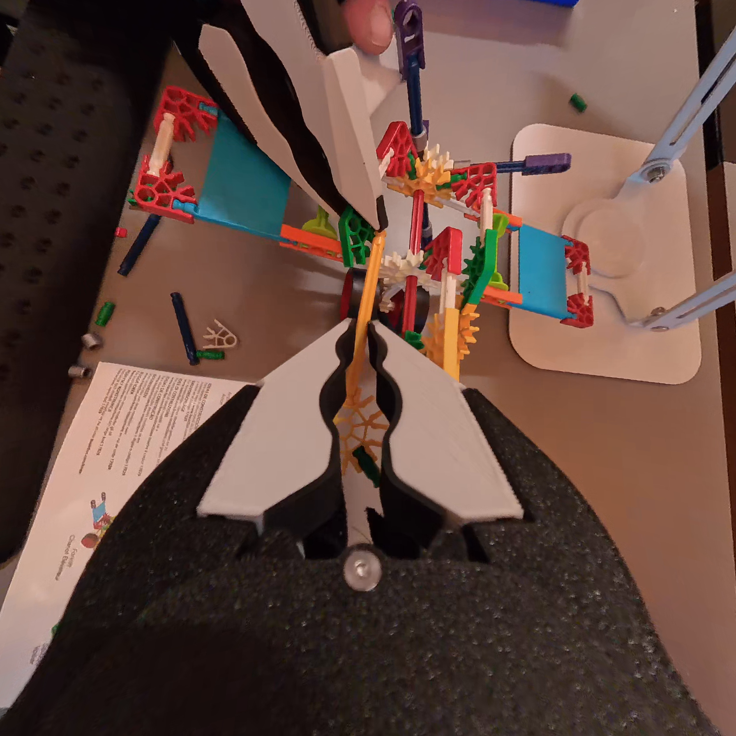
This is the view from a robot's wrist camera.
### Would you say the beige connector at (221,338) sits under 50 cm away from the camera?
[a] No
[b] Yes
[b]

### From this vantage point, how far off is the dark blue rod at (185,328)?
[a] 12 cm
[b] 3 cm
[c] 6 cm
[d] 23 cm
[d]

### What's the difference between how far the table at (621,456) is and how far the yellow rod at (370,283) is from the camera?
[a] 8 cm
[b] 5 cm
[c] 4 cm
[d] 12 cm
[d]

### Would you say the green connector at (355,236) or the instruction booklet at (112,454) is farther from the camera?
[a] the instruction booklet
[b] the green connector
[a]

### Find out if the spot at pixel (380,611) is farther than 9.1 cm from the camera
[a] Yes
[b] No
[b]

